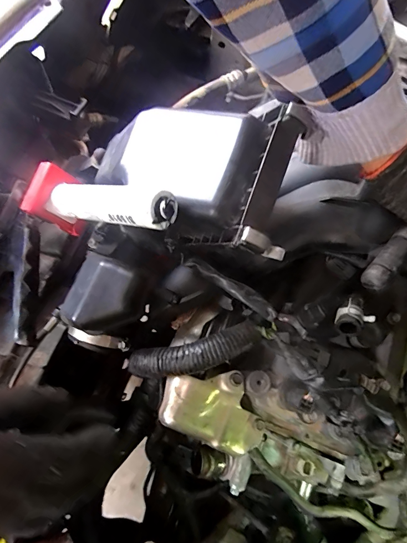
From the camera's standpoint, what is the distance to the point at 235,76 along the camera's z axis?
21.62 inches

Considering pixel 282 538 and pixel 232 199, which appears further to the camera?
pixel 282 538

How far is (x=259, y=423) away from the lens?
361 mm

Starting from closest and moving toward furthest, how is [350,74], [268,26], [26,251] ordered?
[268,26]
[350,74]
[26,251]

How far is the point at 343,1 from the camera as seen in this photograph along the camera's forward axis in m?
0.199

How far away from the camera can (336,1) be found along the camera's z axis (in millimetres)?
197

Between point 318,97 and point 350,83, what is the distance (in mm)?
22

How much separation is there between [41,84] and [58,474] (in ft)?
1.569

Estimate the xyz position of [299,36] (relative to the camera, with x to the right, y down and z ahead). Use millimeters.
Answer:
(58, -143, 211)

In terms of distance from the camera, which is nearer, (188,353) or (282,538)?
(188,353)

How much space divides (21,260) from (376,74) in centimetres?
34.7

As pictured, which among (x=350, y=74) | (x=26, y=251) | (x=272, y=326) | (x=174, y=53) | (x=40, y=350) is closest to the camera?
(x=350, y=74)

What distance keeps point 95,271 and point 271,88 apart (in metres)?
0.217

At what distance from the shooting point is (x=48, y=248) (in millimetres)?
424

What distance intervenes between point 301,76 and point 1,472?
30.9cm

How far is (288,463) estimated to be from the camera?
1.438 ft

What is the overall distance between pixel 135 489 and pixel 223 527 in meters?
0.509

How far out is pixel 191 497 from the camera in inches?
20.96

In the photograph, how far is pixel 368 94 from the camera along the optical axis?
0.242 m

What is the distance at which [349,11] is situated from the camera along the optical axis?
0.671ft

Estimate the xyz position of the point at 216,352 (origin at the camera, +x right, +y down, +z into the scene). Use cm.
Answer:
(1.2, 7.2, 30.8)

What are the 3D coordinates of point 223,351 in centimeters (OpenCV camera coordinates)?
(1.8, 7.1, 30.9)
